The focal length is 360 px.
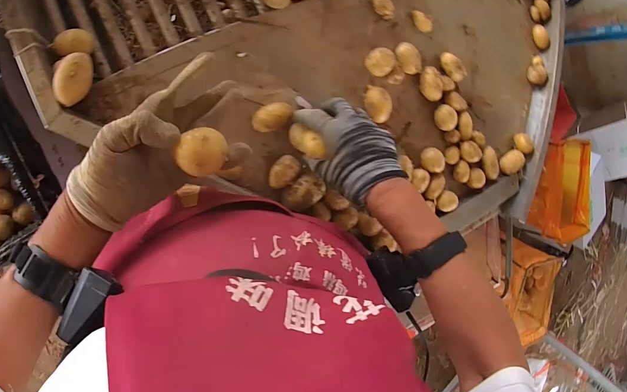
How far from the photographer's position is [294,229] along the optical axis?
0.309 metres

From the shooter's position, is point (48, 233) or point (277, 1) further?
point (277, 1)

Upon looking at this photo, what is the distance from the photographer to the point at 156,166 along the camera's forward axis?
285 mm

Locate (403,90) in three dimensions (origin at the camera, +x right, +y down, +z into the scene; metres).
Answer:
(0.140, -0.156, 0.521)

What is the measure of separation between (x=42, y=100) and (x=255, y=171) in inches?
10.82

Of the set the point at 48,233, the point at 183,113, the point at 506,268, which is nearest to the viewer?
the point at 48,233

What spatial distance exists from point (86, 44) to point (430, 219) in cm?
42.4

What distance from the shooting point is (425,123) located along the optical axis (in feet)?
1.822

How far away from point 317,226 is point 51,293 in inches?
9.55

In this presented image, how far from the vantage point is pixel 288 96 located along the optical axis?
457mm

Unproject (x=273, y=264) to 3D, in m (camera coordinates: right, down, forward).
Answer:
(-0.031, 0.054, 0.280)

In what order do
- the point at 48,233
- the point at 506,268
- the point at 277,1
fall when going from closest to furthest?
the point at 48,233 < the point at 277,1 < the point at 506,268

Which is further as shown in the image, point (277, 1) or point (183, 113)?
point (277, 1)

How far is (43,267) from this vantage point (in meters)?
0.226

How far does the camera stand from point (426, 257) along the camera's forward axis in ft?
1.131

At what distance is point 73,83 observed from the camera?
0.998ft

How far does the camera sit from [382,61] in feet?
1.517

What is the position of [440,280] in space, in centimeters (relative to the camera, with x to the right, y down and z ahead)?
(12.7, 7.9, 33.4)

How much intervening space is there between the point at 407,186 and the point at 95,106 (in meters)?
0.363

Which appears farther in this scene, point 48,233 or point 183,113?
point 183,113

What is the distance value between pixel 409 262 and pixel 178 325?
0.829 ft

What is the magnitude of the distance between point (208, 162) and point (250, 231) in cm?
6.7

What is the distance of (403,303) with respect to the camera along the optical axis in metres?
0.371
